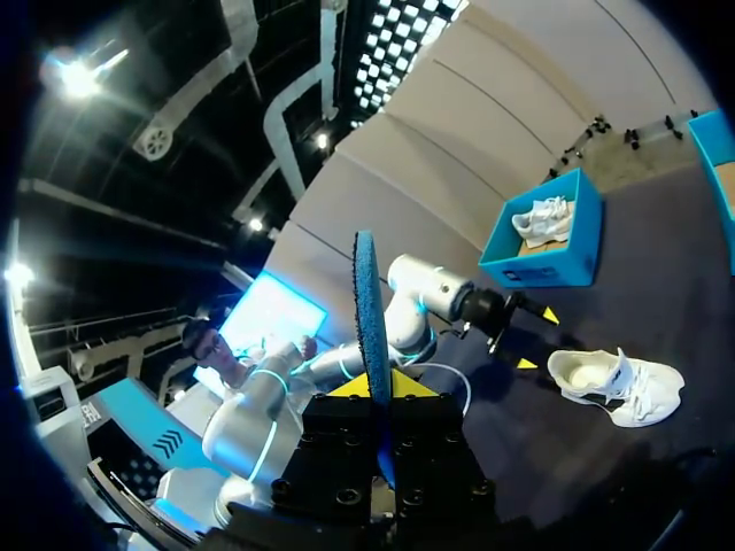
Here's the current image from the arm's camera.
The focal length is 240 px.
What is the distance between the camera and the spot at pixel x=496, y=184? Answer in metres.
About 2.14 meters
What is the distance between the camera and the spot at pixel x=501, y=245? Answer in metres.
About 0.79 meters
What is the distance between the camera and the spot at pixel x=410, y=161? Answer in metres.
About 1.91 meters
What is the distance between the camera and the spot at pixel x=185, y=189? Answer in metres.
About 3.09 meters
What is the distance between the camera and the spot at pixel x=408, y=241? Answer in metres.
About 1.91 meters
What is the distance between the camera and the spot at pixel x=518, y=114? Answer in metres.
About 1.71 meters
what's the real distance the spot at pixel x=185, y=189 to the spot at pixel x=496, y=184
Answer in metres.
About 4.95 meters
